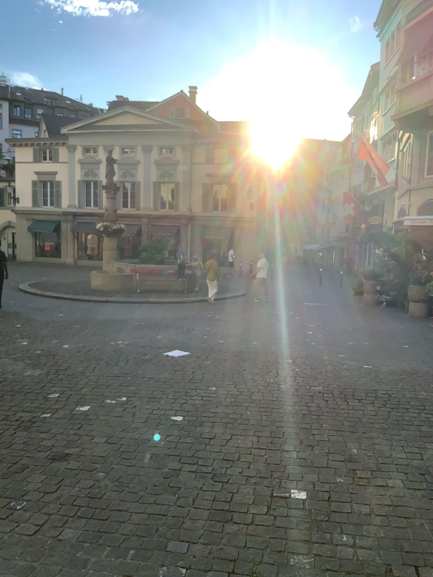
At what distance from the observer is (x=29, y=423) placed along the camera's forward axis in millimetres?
3771

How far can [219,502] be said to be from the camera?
261 cm

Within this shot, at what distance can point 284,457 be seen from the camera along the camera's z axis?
3188 mm

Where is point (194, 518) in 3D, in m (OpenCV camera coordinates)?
(-0.11, 1.20, 2.46)

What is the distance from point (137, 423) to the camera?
3.77 m

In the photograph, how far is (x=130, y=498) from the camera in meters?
2.65

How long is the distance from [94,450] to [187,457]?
64 cm

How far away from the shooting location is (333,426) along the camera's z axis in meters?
3.77

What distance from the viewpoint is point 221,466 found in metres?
3.04

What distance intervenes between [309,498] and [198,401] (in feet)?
5.95

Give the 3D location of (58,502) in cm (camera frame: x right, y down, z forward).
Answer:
(-85, 119, 261)

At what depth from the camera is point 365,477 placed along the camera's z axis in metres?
2.93

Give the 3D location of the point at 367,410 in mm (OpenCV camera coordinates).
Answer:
(1298, 1094, 4129)

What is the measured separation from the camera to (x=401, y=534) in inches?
92.7
